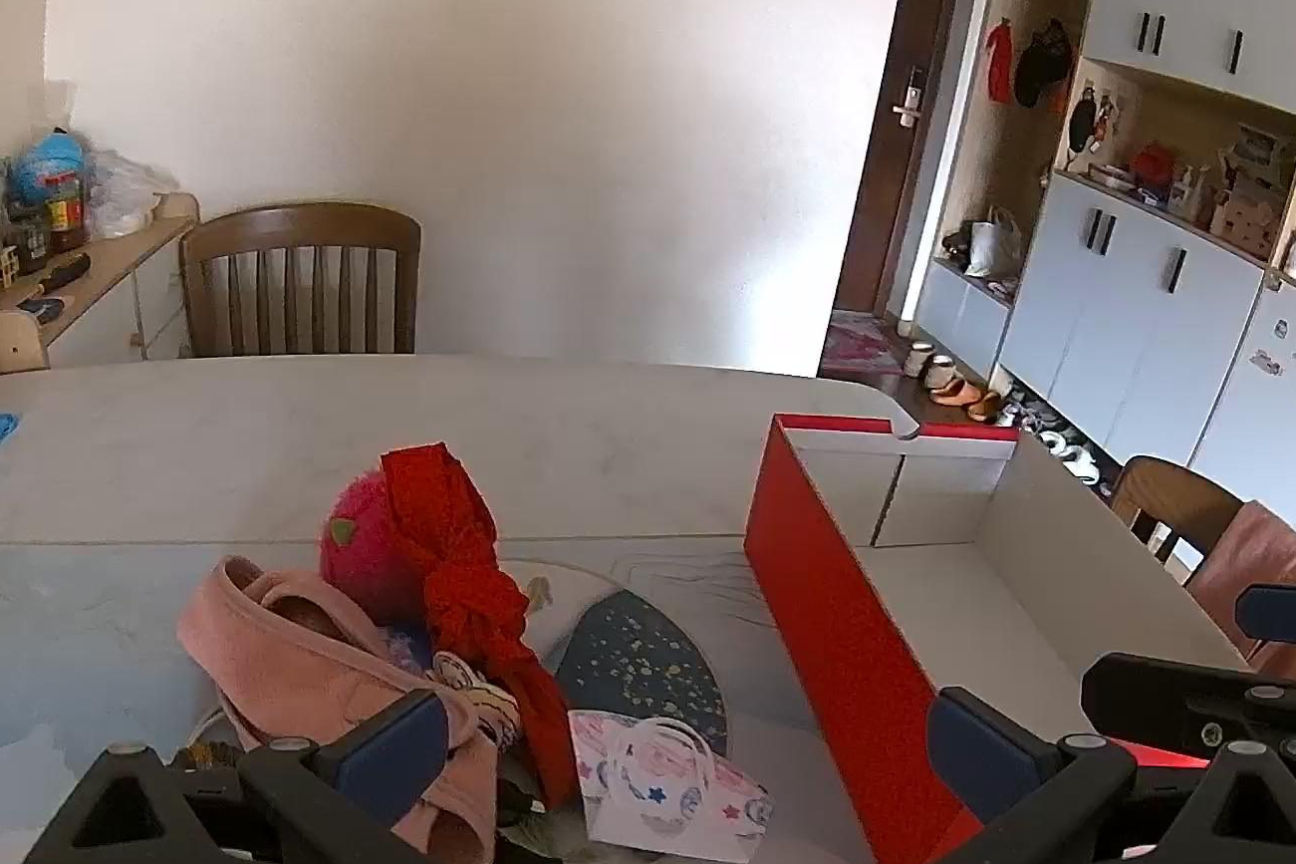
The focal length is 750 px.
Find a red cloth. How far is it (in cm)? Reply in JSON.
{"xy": [444, 525], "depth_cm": 34.6}
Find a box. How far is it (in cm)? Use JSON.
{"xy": [925, 561], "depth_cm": 54.2}
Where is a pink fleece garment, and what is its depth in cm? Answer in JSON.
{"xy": [289, 679], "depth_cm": 29.7}
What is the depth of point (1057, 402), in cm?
235.4
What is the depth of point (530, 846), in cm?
31.4
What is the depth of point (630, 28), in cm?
108.6
